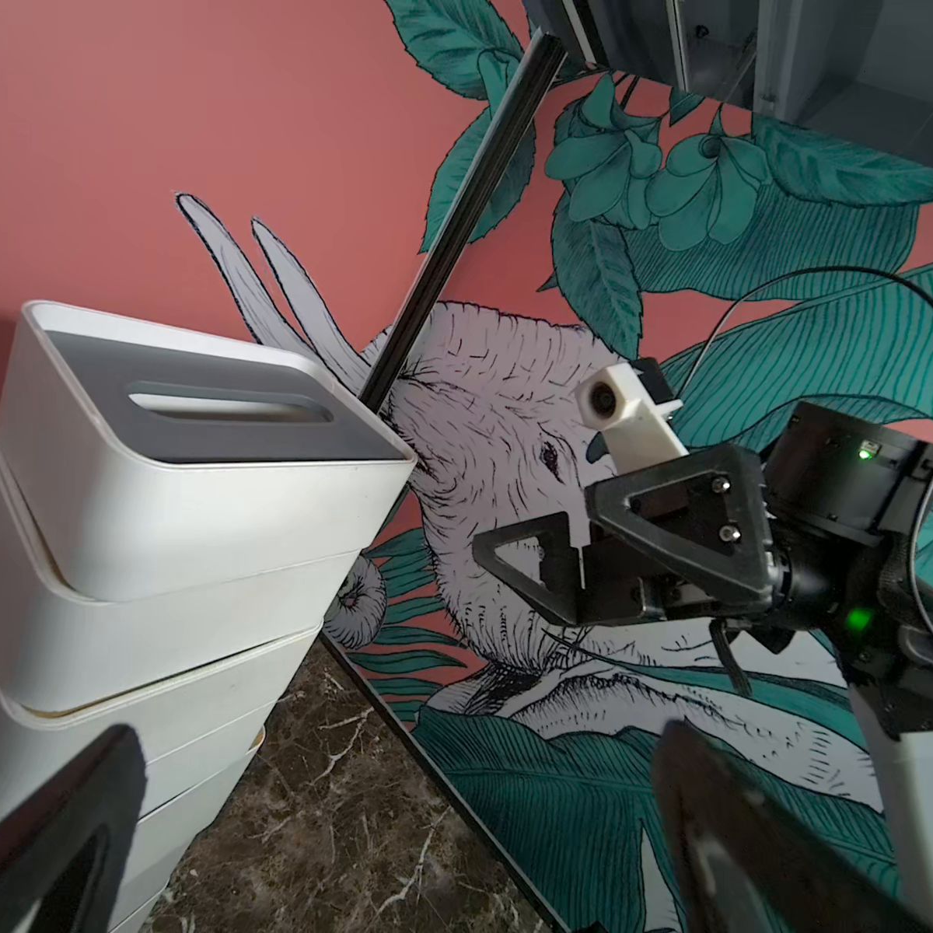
### Is the target, the grey lid at pixel (268, 396), left or right of where the fingers are?
Left.

### how much further does the gripper need to advance to be level with the grey lid at pixel (268, 396)
About 8.0 inches.

